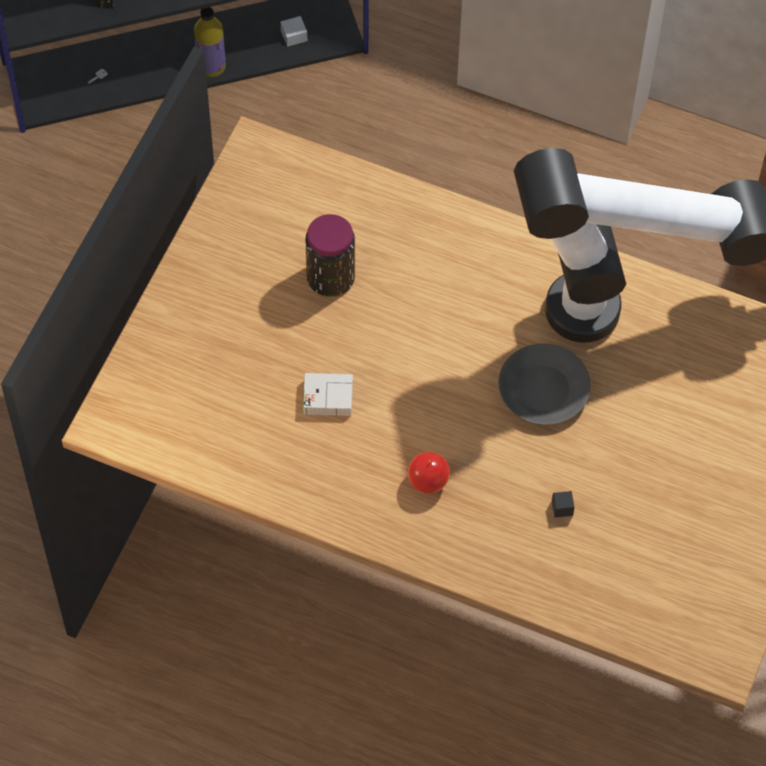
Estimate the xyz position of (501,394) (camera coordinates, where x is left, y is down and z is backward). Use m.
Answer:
(-0.203, 0.020, -4.192)

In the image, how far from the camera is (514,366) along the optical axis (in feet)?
13.870

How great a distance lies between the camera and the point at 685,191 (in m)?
4.052

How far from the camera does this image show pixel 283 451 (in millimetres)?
4159

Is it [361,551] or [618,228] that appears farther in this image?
[618,228]

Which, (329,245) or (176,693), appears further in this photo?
(176,693)

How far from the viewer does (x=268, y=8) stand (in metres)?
5.730

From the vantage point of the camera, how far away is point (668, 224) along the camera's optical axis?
4023 millimetres

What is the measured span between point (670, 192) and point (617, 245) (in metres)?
1.415

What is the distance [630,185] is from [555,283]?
34.7 centimetres

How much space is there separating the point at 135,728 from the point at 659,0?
1891mm

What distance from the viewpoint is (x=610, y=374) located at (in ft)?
13.904

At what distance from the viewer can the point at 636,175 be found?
553.1 cm

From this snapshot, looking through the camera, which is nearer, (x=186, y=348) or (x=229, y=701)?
(x=186, y=348)

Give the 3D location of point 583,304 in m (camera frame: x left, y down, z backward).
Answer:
(-0.345, -0.135, -4.206)

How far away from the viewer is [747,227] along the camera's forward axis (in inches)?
160.32

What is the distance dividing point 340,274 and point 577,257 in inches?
17.22
